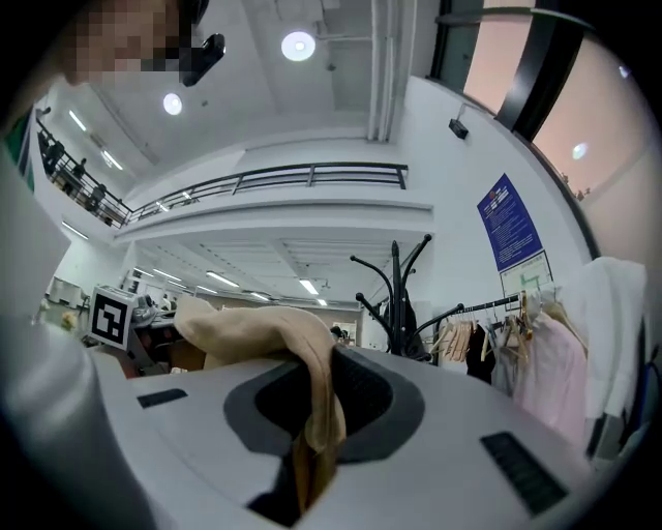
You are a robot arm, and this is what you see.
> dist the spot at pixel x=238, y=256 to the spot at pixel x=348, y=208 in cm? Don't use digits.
Two hundred sixty-seven centimetres.
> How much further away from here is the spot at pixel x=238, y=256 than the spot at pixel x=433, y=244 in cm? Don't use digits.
One hundred sixty-four centimetres.
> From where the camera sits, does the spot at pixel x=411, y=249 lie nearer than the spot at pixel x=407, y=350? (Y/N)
N.
